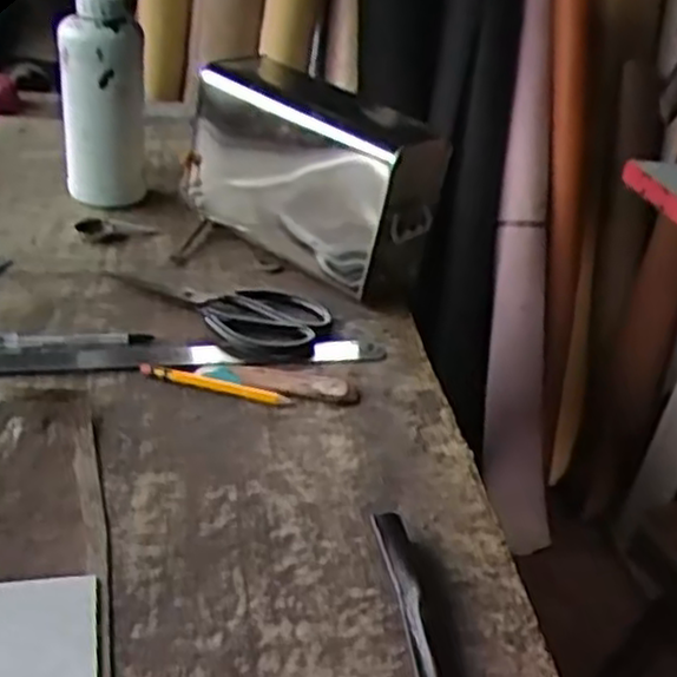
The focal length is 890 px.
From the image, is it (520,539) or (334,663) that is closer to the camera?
(334,663)

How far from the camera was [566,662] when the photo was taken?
160.9 cm

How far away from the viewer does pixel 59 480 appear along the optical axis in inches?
22.99

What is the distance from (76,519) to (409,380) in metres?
0.31

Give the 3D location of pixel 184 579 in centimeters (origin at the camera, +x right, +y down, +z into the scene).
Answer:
(-9.3, 14.5, 52.8)

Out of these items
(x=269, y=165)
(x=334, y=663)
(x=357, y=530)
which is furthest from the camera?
(x=269, y=165)

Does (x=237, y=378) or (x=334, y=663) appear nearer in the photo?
(x=334, y=663)

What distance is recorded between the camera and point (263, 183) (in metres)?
1.07

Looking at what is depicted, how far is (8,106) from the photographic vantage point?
4.563ft

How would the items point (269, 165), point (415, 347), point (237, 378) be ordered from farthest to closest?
point (269, 165) > point (415, 347) > point (237, 378)

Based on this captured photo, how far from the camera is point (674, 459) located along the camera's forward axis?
1698 millimetres

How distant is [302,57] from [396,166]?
1451mm

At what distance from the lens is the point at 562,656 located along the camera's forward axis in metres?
1.60

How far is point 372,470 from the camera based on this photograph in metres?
0.64

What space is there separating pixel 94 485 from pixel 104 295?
29.0cm

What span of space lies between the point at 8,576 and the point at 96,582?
0.05 meters

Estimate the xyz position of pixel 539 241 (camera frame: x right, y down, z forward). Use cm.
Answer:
(39.4, -19.1, 175.9)

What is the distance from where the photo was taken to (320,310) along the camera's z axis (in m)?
0.82

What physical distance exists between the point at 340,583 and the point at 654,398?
165.2 cm

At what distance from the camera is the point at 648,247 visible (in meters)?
1.97

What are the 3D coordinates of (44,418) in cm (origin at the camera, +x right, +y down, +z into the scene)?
(-21.2, 5.7, 63.4)

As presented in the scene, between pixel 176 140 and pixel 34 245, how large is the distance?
0.34 m
